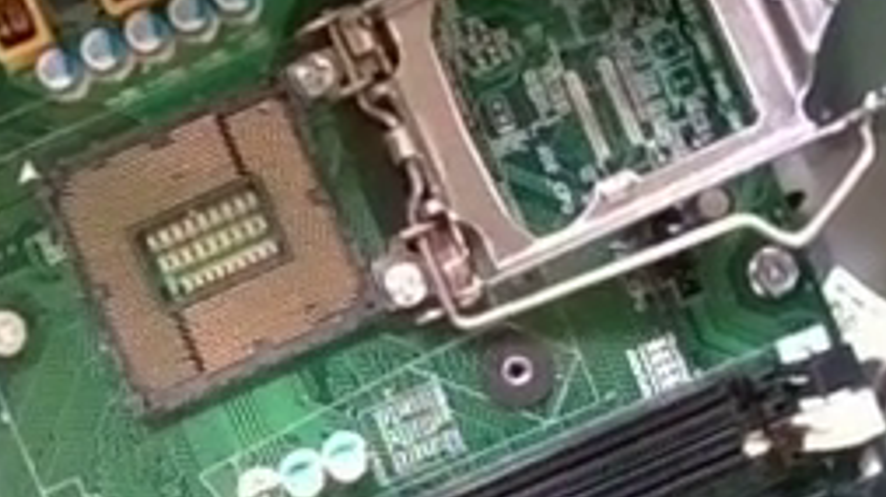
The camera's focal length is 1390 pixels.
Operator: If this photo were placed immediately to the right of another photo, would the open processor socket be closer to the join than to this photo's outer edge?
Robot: Yes.
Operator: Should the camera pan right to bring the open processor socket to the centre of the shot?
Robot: No.
